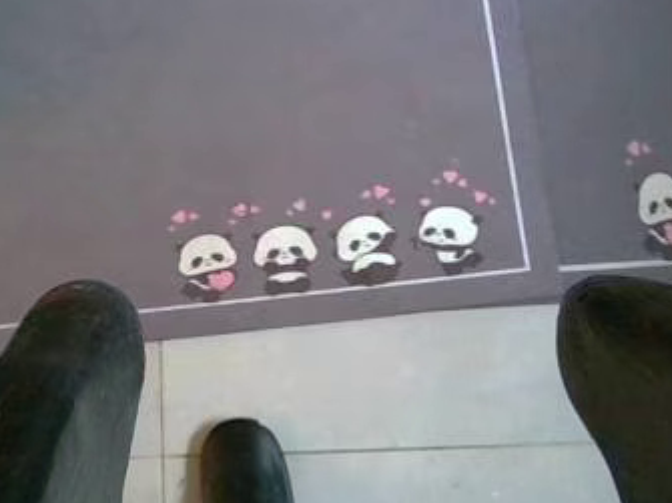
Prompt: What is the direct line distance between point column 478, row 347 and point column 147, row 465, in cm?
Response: 28.4 centimeters

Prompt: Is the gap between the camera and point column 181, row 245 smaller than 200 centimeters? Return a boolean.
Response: True

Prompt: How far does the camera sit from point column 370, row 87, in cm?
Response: 69.1 centimeters

